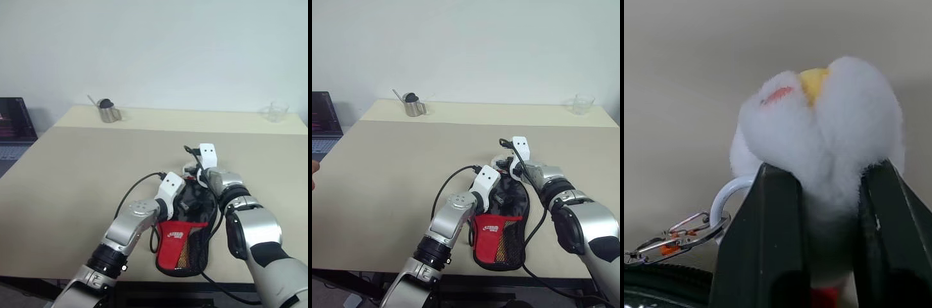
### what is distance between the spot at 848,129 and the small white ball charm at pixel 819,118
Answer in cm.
0.6 centimeters

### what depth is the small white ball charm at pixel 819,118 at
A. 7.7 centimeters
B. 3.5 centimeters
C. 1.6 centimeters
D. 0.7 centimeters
A.

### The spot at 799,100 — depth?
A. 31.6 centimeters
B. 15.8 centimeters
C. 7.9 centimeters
C.

